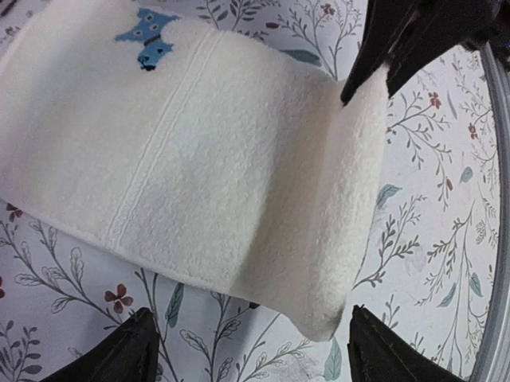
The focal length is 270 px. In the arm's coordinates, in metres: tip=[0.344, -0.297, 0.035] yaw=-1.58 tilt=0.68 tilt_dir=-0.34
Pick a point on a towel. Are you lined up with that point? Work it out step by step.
Towel: at (174, 142)
Spot straight below the gripper: (236, 303)
Error right in the image ≈ -0.033 m
Error up in the image ≈ 0.078 m
Image right, in the arm's axes = (cos(yaw), sin(yaw)) = (cos(-1.58), sin(-1.58)) = (-0.009, -1.000)
Image up, in the arm's axes = (-sin(yaw), cos(yaw)) = (1.000, -0.009)
Move = error right * image right + error up * image up = -0.033 * (-0.009, -1.000) + 0.078 * (1.000, -0.009) = (0.078, 0.032) m
Goal = tip + move = (0.344, -0.297) + (0.078, 0.032) = (0.422, -0.265) m
Length of the move = sqrt(0.078^2 + 0.032^2) = 0.084 m
Lined up (within 0.02 m)? 0.084 >= 0.02, so no
